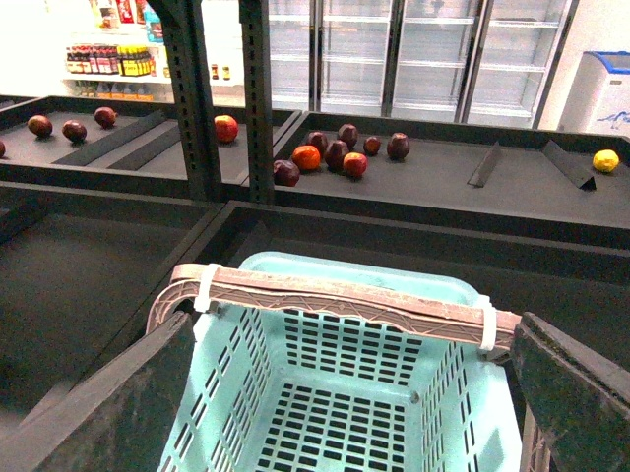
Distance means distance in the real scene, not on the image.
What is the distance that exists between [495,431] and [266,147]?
669 millimetres

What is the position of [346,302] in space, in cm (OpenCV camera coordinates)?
(2.3, 4.3, 27.3)

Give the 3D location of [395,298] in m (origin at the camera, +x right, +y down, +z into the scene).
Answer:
(0.056, 0.040, 0.270)

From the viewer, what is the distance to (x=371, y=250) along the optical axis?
876 millimetres

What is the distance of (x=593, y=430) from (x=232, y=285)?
256 mm

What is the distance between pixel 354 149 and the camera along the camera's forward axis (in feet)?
4.889

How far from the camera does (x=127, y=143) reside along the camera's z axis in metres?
1.509

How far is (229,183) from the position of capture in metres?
0.976

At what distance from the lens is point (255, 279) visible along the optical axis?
299mm

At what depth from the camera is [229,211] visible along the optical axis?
870 millimetres

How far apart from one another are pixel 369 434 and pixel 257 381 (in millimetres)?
161

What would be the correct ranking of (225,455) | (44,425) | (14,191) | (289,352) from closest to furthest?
1. (44,425)
2. (225,455)
3. (289,352)
4. (14,191)

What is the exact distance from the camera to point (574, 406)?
0.079 meters

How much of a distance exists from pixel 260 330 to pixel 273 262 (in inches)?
3.73

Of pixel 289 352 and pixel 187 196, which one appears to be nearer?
pixel 289 352

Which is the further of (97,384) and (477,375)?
(477,375)

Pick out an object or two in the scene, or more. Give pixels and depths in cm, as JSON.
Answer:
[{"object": "basket", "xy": [345, 270], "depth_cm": 48.7}, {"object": "handle", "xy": [345, 300], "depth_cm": 27.3}]

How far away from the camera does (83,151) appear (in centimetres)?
131.2
